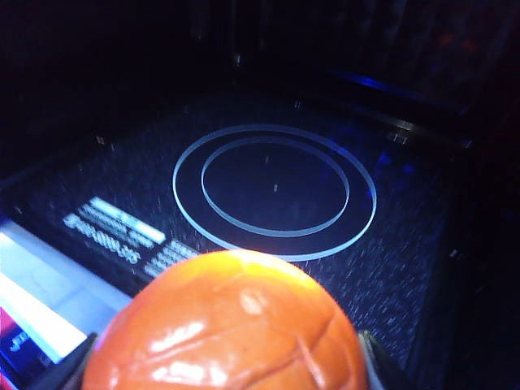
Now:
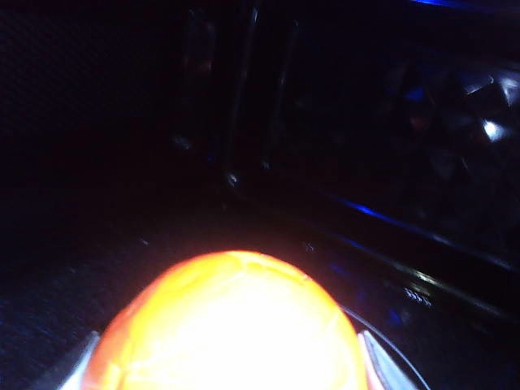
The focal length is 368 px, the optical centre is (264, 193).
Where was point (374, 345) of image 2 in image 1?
on the gripper
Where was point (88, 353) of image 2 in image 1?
on the gripper
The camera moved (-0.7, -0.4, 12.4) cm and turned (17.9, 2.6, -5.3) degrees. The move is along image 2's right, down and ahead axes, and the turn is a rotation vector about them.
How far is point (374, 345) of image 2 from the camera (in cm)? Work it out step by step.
Same point in image 1: it moves with the camera, so can't triangulate
Depth ≈ 9.1 cm
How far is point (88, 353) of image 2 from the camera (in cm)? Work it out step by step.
Same point in image 1: it moves with the camera, so can't triangulate
Depth ≈ 8.6 cm
